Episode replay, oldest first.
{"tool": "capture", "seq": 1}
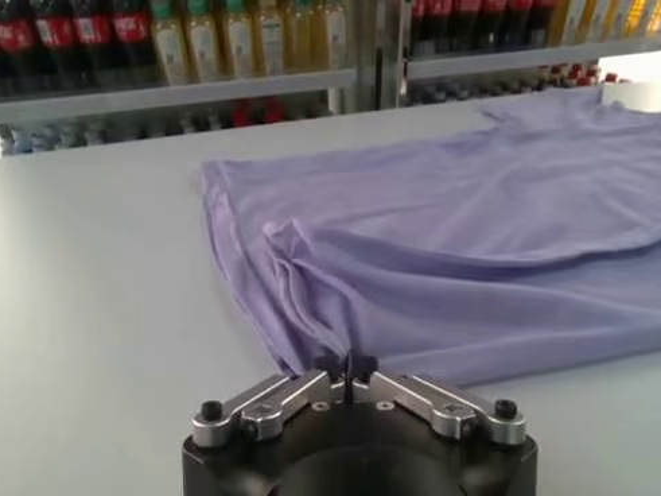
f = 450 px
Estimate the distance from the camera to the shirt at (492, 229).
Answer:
Approx. 332 millimetres.
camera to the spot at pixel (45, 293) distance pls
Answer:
Approx. 282 millimetres.
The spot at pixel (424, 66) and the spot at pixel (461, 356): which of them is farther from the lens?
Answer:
The spot at pixel (424, 66).
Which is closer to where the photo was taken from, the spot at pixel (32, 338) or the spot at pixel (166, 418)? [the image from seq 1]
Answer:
The spot at pixel (166, 418).
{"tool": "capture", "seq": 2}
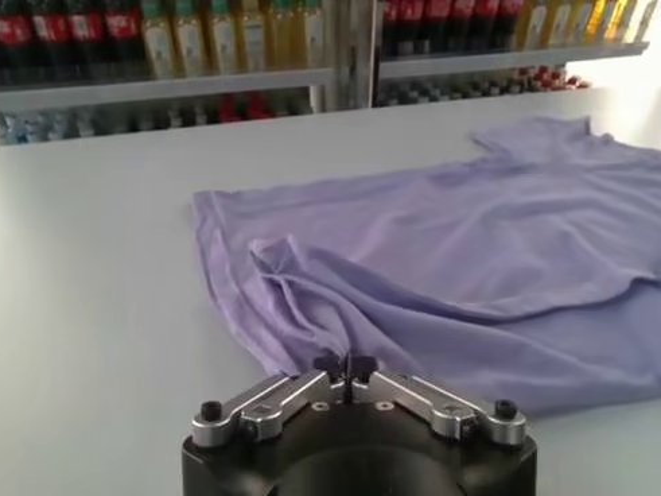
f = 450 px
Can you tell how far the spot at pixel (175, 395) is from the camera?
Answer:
Approx. 256 millimetres.
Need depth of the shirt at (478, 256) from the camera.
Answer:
Approx. 362 millimetres.
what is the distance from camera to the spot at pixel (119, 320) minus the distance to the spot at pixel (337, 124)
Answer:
Approx. -298 millimetres.
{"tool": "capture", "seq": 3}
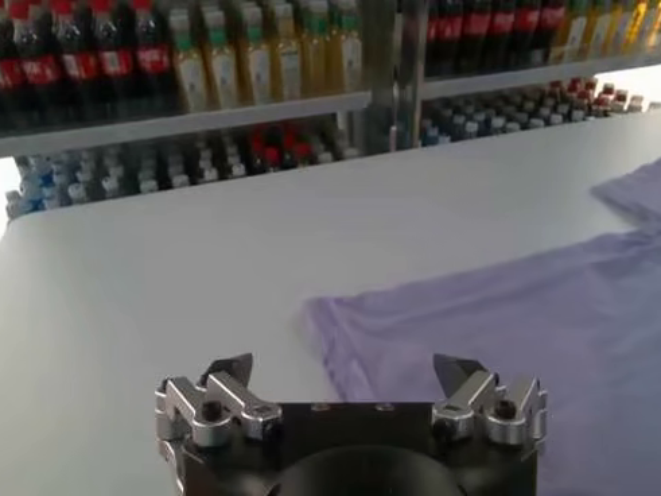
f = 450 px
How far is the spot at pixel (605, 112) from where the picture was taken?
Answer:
Approx. 1322 millimetres.
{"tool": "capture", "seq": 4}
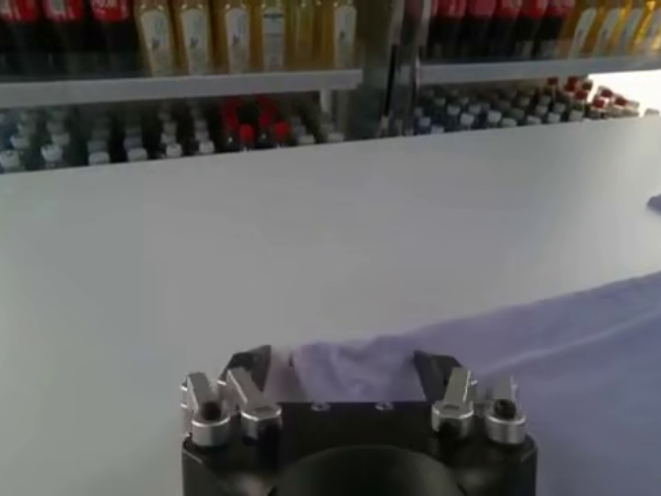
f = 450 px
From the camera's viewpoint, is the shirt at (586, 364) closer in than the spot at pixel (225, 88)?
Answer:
Yes.
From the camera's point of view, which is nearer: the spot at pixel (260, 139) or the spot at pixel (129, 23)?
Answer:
The spot at pixel (129, 23).
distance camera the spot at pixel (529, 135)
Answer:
Approx. 498 millimetres.
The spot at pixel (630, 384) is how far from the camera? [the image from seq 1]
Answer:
Approx. 224 millimetres.
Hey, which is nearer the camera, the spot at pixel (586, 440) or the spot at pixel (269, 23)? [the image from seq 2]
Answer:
The spot at pixel (586, 440).
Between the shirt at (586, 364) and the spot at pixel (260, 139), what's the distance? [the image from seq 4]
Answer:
Approx. 845 millimetres.
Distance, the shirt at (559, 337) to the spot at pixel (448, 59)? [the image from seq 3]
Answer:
Approx. 964 millimetres.
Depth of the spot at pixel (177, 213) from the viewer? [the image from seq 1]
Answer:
Approx. 362 millimetres.
